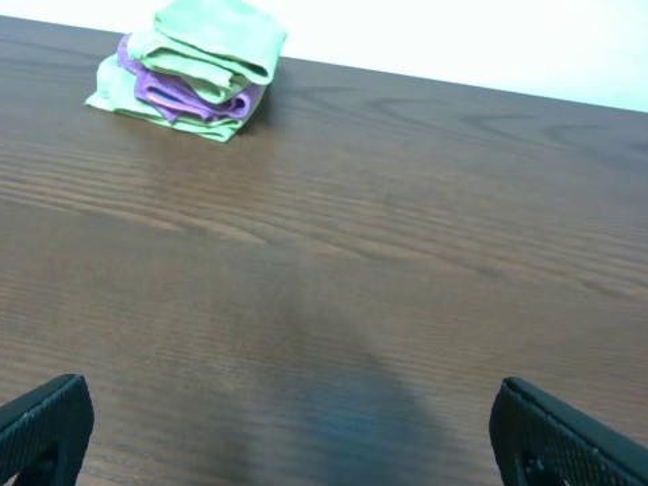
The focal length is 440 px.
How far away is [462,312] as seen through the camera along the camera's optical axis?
12.00 inches

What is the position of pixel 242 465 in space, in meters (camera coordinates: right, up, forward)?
(-0.040, -0.108, 0.210)

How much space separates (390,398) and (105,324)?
0.171 metres

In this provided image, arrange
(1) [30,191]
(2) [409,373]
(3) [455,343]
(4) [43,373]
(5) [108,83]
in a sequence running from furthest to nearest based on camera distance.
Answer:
(5) [108,83] > (1) [30,191] > (3) [455,343] > (2) [409,373] > (4) [43,373]

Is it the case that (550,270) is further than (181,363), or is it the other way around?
(550,270)

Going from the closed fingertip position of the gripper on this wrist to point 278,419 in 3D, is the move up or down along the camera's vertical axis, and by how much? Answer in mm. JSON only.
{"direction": "down", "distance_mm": 59}

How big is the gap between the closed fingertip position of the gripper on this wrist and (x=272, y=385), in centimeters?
15.6

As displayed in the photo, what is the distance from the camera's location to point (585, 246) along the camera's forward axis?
1.248 ft

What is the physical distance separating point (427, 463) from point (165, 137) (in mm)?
339

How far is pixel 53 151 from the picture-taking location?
0.357 m

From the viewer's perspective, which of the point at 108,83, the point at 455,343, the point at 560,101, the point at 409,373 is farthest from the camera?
the point at 560,101

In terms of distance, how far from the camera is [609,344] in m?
0.306

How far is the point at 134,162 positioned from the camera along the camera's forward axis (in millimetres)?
364

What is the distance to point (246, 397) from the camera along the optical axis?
235mm

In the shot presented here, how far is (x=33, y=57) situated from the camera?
47.4 centimetres

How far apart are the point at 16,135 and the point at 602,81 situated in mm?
698

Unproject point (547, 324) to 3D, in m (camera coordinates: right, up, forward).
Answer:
(0.151, -0.056, 0.310)

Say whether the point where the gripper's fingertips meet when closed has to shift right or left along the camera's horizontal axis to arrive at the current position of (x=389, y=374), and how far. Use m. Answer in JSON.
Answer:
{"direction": "right", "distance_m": 0.047}

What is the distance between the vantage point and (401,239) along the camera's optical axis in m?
0.349

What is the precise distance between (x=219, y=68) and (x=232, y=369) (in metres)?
0.240

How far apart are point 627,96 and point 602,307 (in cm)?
43.3

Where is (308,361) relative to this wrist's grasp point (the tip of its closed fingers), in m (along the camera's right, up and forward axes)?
(-0.001, -0.036, 0.163)

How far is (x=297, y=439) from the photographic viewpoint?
224mm

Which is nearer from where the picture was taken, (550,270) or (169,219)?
(169,219)

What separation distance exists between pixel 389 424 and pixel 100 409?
0.152 m

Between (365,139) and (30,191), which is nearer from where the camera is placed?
(30,191)

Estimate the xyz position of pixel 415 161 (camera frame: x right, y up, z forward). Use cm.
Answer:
(8.7, 7.9, 43.4)
